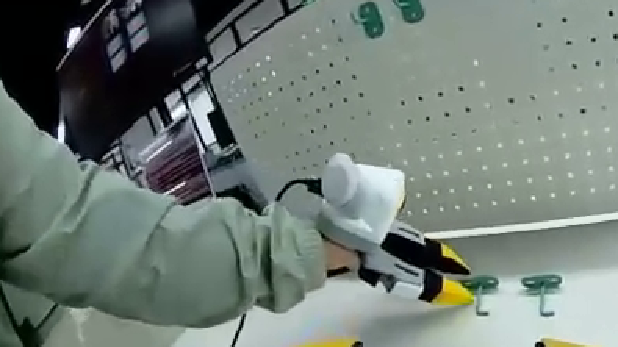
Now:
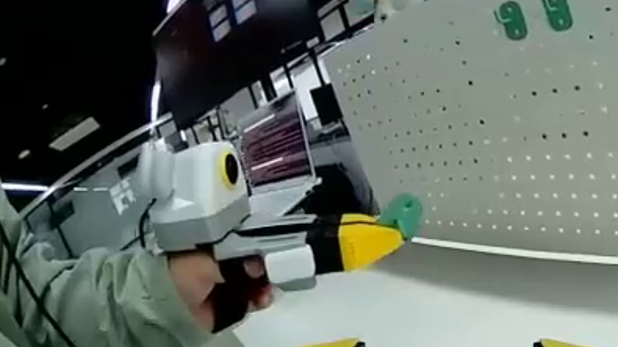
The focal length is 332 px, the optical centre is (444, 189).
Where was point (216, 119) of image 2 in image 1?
[120, 156]
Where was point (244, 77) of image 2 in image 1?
[141, 105]
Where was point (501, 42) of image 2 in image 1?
[362, 41]
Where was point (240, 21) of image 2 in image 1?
[134, 48]
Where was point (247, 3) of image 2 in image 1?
[141, 30]
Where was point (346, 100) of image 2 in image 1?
[232, 114]
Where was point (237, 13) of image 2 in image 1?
[131, 41]
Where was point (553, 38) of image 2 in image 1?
[409, 30]
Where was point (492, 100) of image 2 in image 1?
[359, 96]
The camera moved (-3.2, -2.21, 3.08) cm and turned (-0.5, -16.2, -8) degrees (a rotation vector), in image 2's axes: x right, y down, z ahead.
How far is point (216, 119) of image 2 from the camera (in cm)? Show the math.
In image 1: (120, 156)
Lens distortion: too large to triangulate
Depth by eye ≈ 345.9 cm
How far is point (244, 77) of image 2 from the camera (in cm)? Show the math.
In image 1: (141, 105)
Lens distortion: too large to triangulate
Depth by eye ≈ 66.2 cm
